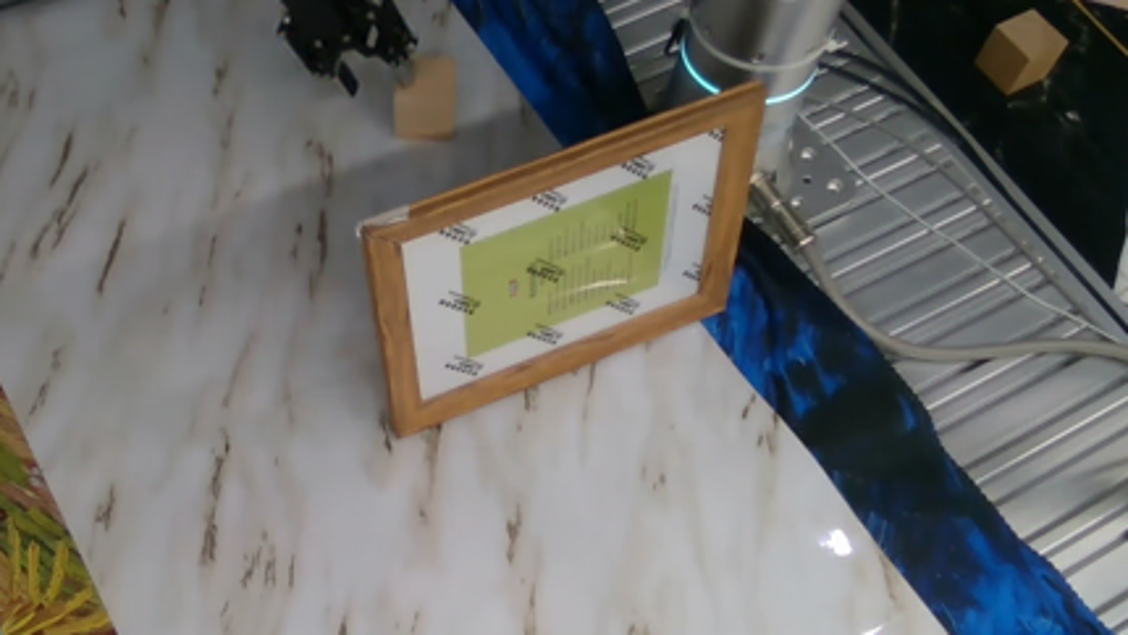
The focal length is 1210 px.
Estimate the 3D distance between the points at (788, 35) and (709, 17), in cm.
6.9
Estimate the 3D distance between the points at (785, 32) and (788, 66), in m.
0.045
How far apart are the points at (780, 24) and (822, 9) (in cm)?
3.5
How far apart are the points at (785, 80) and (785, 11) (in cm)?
8.6
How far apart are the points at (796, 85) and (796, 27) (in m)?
0.082
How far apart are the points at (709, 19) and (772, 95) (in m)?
0.094
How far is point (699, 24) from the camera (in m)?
1.051
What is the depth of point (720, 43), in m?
1.036
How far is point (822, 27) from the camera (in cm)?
101.0
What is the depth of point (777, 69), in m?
1.039
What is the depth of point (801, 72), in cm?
105.4
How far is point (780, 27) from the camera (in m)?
0.995
